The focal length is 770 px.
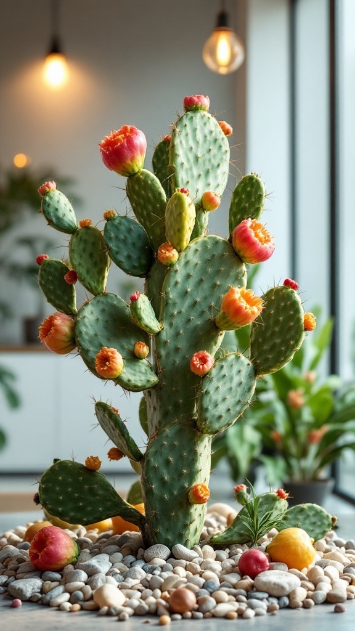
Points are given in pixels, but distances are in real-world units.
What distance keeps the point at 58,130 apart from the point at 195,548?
13.3 ft

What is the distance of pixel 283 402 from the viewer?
3.46 metres

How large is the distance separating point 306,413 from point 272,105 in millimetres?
2025

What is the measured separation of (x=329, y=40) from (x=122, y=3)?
1584mm

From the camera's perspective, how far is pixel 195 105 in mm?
1300

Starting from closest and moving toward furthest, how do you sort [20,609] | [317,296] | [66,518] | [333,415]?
1. [20,609]
2. [66,518]
3. [333,415]
4. [317,296]

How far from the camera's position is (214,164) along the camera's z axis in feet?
4.34

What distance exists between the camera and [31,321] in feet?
15.6

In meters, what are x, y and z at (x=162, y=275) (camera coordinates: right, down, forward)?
(-0.03, -0.07, 1.27)

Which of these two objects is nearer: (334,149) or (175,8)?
(334,149)

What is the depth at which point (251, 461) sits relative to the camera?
12.9 ft

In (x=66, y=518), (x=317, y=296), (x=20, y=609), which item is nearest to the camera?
(x=20, y=609)

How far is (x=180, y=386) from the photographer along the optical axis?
1.23m

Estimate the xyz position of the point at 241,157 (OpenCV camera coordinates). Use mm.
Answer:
(390, -958, 4641)

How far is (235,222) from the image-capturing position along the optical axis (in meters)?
1.27

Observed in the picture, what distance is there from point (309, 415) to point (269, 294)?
2.26 m

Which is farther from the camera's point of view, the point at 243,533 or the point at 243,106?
the point at 243,106

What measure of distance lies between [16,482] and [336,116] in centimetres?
261

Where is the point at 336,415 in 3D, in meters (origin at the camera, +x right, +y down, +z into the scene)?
(0.71, 0.45, 3.42)

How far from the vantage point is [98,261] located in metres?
1.25

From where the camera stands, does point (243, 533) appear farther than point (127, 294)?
No

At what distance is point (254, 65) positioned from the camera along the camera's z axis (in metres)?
4.53

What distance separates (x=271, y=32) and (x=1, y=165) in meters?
1.85
